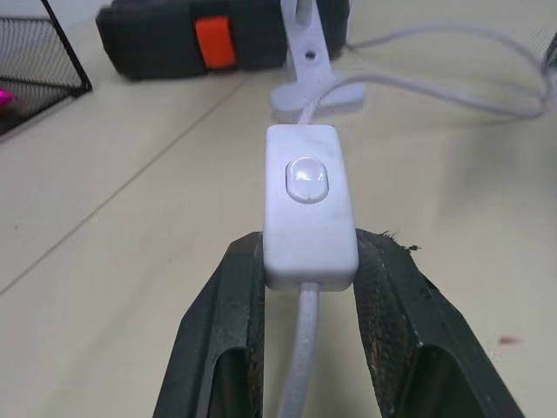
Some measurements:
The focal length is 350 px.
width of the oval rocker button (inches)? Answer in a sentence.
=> That'd be about 0.5 inches.
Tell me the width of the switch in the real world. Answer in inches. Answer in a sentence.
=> My estimate is 0.9 inches.
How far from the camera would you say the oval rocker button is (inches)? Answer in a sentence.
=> It's 3.7 inches away.
